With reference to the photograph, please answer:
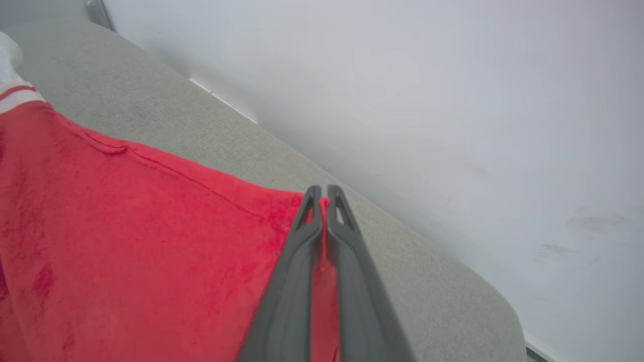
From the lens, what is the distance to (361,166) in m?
0.58

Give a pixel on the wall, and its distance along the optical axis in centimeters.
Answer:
[453, 99], 38.9 centimeters

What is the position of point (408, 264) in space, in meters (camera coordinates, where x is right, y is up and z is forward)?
(0.133, -0.132, 0.365)

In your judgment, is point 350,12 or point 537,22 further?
point 350,12

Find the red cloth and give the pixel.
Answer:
(150, 242)

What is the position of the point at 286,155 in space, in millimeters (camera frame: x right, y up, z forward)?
(-60, 37, 432)

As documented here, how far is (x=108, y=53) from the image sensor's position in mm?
473

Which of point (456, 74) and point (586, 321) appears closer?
point (456, 74)

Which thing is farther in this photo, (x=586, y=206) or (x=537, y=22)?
(x=586, y=206)

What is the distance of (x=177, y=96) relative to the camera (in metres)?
0.45

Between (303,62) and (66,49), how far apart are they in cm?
45.9

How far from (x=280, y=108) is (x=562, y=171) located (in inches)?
21.68

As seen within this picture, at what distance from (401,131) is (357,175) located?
0.544ft

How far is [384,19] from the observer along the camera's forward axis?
373mm

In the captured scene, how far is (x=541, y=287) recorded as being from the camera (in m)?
0.51

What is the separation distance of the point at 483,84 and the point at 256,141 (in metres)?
0.37

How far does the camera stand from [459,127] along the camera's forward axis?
41.0 cm

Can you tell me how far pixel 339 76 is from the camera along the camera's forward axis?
46.8cm

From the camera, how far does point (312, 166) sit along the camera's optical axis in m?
0.43
